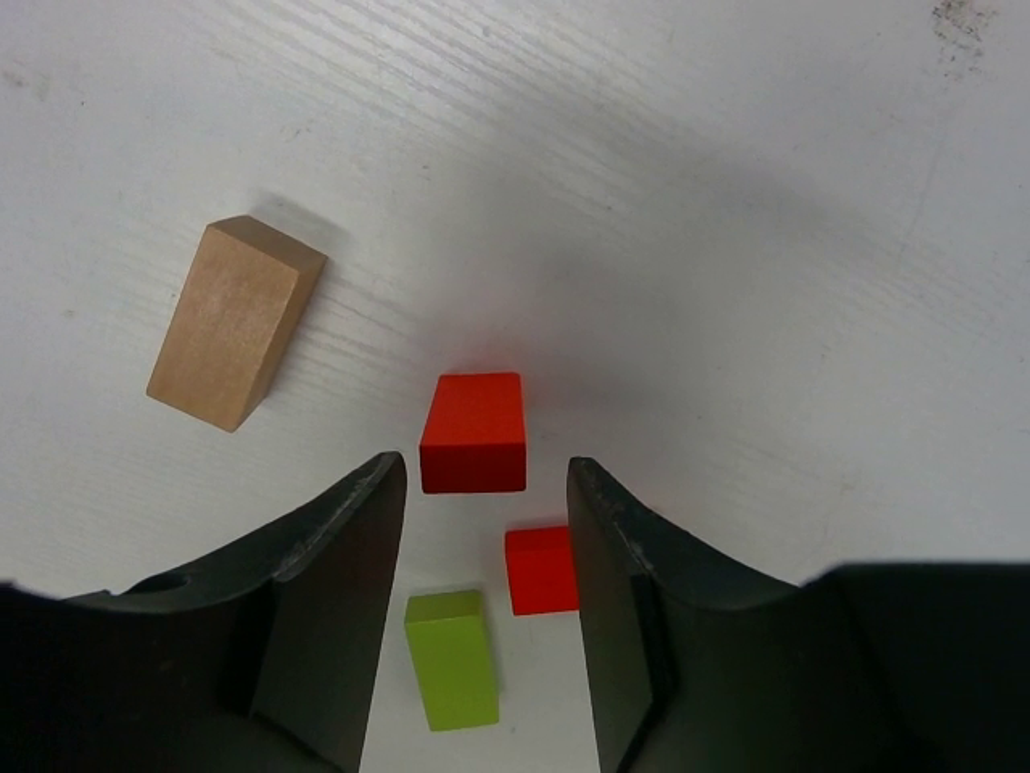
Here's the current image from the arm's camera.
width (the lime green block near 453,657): 2.7 cm
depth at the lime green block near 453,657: 21.2 cm
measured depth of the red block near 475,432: 14.6 cm
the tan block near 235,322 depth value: 15.6 cm
